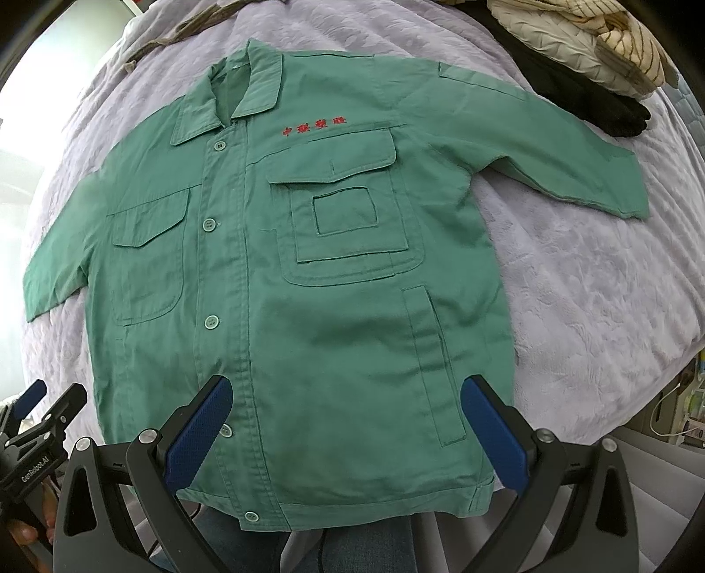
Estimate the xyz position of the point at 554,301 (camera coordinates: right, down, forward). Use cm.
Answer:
(20.6, 0.2, 21.1)

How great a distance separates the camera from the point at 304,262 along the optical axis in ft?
0.754

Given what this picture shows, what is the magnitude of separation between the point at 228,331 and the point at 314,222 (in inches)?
4.95

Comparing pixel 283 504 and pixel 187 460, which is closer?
pixel 187 460

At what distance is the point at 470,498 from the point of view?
0.605 ft

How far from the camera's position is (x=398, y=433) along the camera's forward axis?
0.204 metres

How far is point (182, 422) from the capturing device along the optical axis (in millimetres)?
74

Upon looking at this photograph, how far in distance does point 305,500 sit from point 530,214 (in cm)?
35.8

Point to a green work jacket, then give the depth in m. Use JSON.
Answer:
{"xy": [317, 273], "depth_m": 0.227}

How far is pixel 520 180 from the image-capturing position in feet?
0.718

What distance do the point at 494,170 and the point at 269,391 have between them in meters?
0.307

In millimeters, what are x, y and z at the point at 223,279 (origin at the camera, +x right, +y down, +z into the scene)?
(-116, -18, 239)

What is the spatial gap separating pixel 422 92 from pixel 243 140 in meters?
0.215

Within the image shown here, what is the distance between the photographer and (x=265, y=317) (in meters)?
0.229

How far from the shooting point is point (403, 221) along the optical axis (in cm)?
23.1

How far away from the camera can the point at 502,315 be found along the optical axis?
8.28 inches
